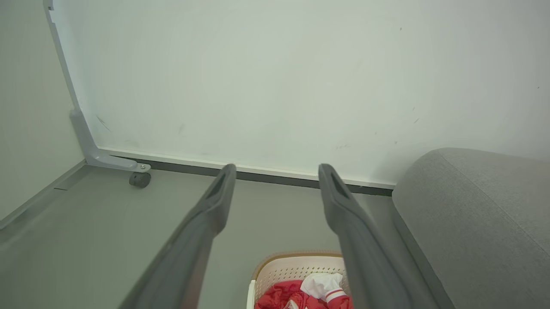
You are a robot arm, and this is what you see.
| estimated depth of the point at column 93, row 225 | 0.541m |
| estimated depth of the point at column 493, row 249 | 0.385m |
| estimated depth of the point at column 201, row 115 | 0.648m |
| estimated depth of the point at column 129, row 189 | 0.660m |
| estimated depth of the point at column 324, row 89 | 0.617m |
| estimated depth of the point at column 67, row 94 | 0.534m |
